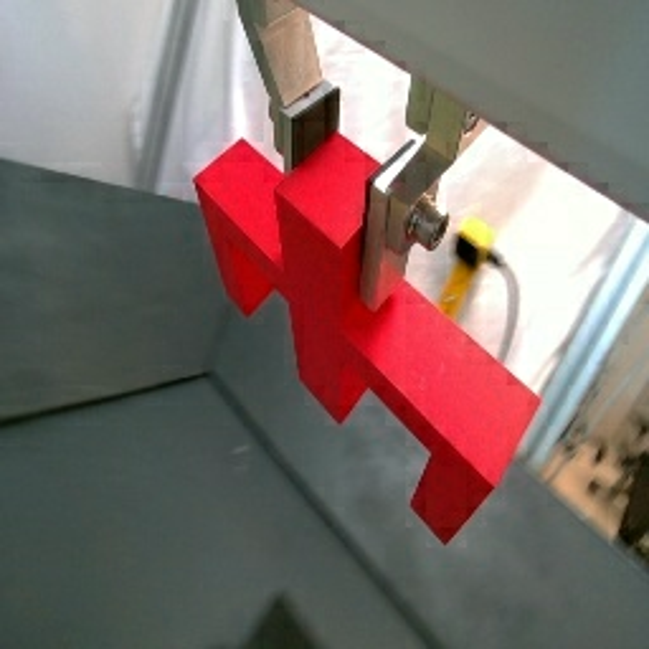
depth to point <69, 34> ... 820 millimetres
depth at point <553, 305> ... 588 millimetres
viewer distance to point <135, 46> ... 932 millimetres
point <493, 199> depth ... 605 millimetres
